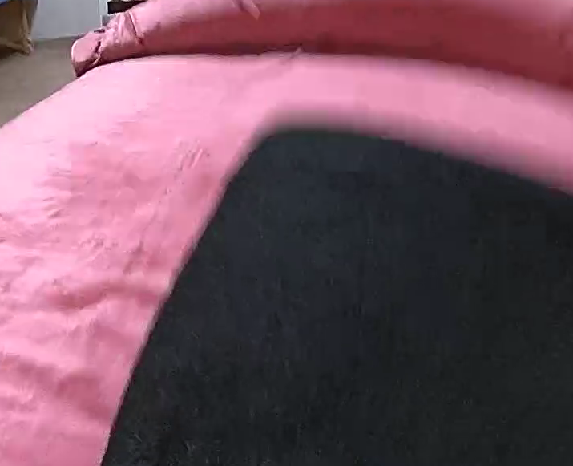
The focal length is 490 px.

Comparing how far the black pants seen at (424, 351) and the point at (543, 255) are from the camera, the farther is the point at (543, 255).
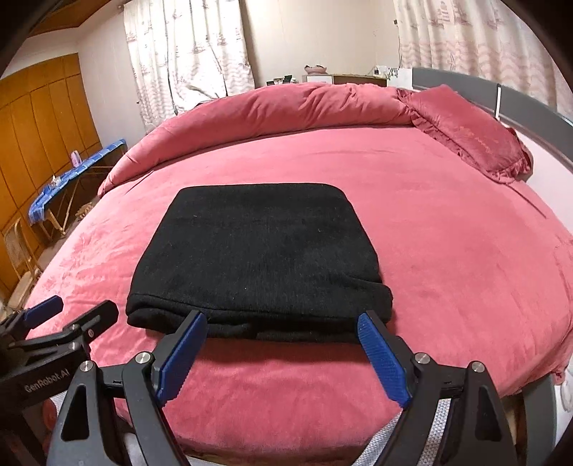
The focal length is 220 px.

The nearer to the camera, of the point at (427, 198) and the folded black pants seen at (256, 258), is the folded black pants seen at (256, 258).
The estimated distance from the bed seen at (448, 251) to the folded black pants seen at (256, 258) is 34 centimeters.
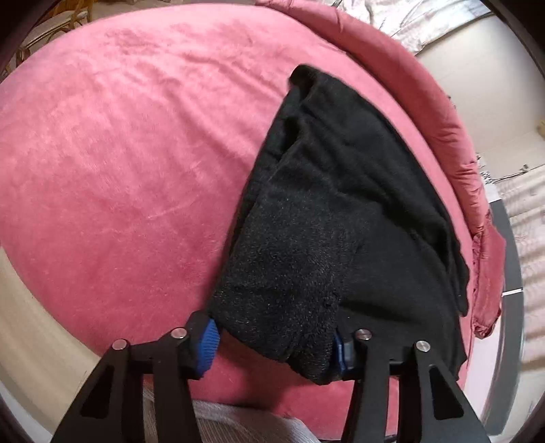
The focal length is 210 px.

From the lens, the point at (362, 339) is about 7 centimeters away.
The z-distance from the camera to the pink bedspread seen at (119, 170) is 10 centimeters.
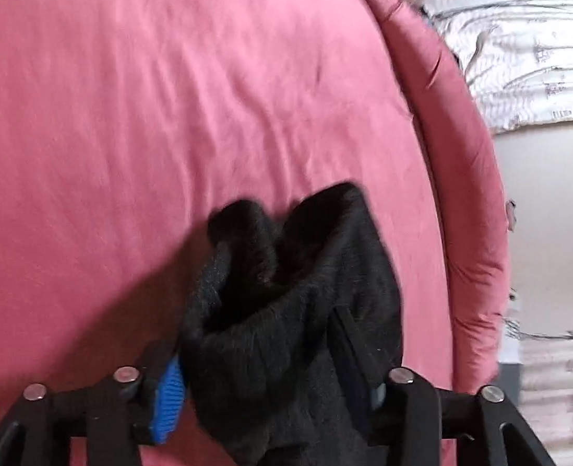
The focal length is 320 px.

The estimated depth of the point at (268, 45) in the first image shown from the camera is 71 centimeters.
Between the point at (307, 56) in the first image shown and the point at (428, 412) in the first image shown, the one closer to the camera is the point at (428, 412) in the first image shown.
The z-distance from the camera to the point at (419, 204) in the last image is 57 centimeters.
